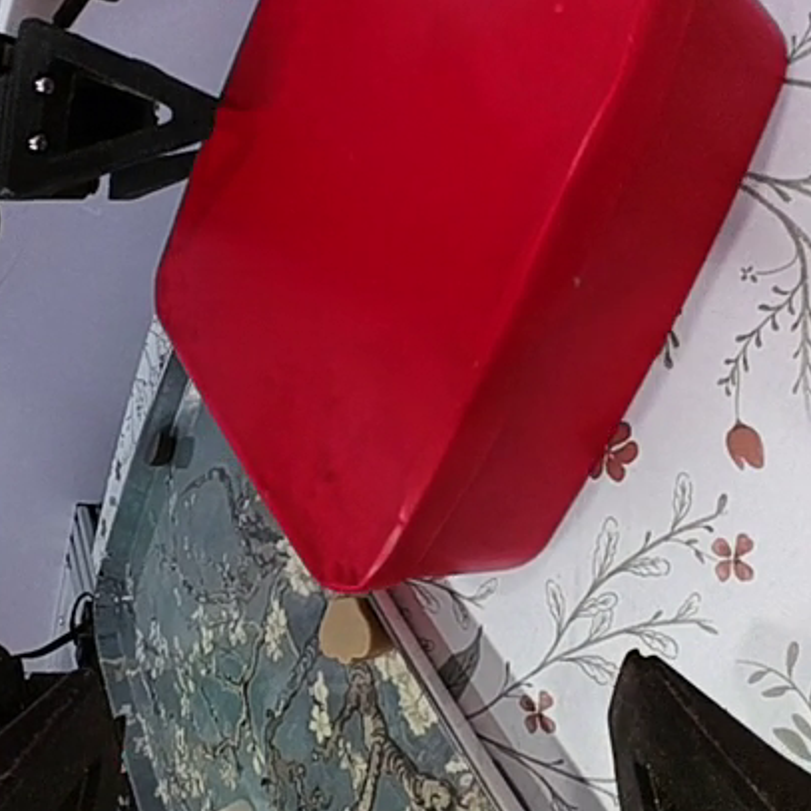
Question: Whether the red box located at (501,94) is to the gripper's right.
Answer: yes

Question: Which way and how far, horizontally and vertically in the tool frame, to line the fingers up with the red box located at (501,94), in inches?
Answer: right: 1.1; up: 3.2

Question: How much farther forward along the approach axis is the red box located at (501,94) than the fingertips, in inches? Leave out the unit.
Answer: 3.1

